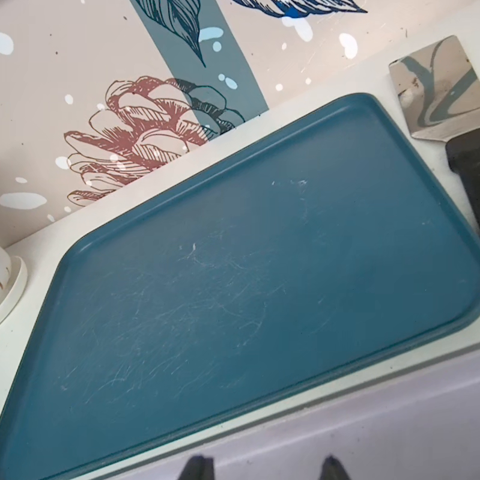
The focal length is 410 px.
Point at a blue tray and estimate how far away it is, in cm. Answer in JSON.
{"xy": [309, 261], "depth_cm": 29.6}
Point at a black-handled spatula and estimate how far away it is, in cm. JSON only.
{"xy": [446, 103], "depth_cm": 34.0}
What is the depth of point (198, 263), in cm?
35.4
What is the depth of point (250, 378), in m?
0.256
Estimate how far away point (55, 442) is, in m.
0.299
